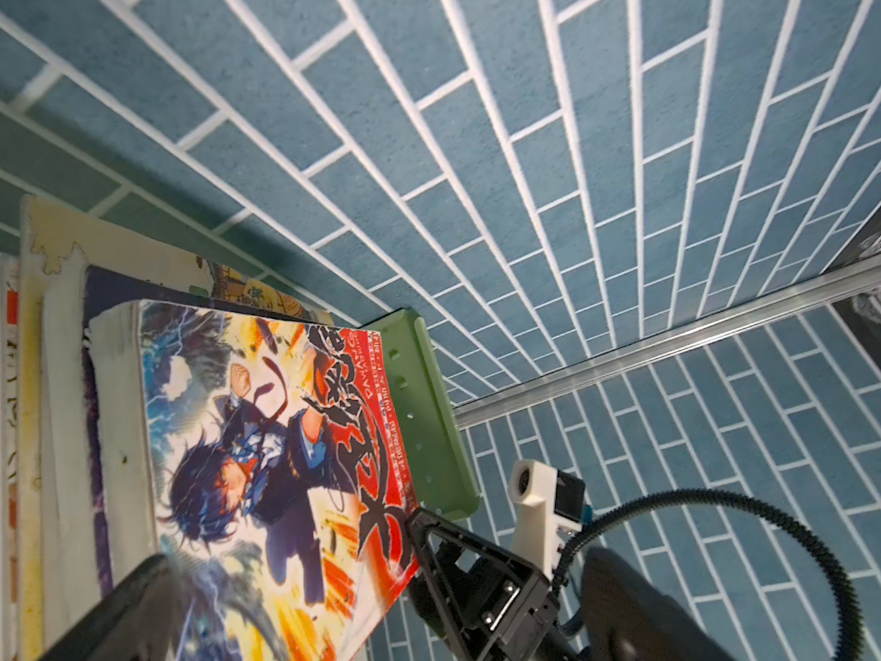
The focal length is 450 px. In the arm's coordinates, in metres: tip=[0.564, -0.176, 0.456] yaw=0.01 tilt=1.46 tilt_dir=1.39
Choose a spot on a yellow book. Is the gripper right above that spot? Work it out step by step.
Yellow book: at (53, 224)
Spot straight below the gripper: (29, 657)
Offset right in the image ~ -0.074 m (measured parallel to the ground, though from here the point appears right of the landing spot)
Offset up in the image ~ 0.124 m
Image right, in the arm's axes = (cos(yaw), sin(yaw)) = (cos(0.01), sin(0.01)) = (1.000, 0.010)
Image up, in the arm's axes = (-sin(yaw), cos(yaw)) = (-0.010, 1.000)
Move = offset right * image right + offset up * image up = -0.074 * (1.000, 0.010) + 0.124 * (-0.010, 1.000) = (-0.075, 0.123) m
Target = tip + move = (0.564, -0.176) + (-0.075, 0.123) = (0.489, -0.053) m
Distance to move = sqrt((-0.075)**2 + 0.123**2) = 0.144 m
Lined up (within 0.02 m)? 0.144 >= 0.02, so no
